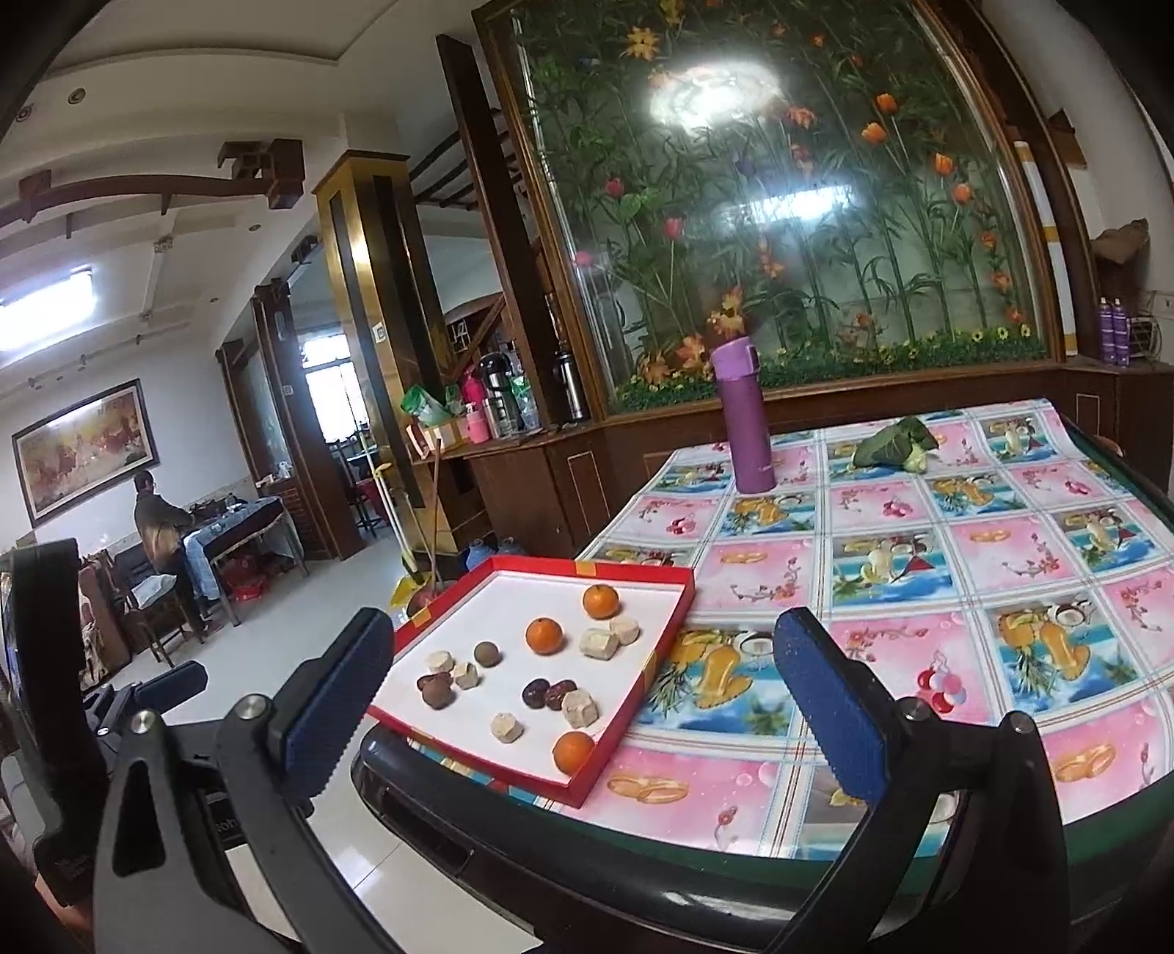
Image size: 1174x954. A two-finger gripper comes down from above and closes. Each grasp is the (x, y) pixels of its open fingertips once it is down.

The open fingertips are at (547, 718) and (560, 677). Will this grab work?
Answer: Yes

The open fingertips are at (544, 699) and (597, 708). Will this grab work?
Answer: No

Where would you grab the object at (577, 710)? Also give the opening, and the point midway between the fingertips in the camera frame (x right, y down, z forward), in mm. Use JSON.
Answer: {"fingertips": [[546, 719], [582, 682]], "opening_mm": 47, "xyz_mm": [-13, 169, 326]}

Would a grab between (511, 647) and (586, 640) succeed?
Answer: Yes

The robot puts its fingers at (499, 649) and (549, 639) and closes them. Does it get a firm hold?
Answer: No

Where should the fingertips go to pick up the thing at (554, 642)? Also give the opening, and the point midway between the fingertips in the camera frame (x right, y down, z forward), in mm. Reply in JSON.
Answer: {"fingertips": [[529, 656], [566, 634]], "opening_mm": 42, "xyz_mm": [-30, 147, 395]}

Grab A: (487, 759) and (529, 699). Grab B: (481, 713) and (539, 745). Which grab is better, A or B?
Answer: B

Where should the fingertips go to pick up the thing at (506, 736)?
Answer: [[481, 741], [533, 719]]

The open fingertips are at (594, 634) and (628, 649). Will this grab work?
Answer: Yes

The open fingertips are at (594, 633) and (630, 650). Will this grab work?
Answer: Yes

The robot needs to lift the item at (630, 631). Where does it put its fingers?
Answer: [[580, 669], [646, 619]]

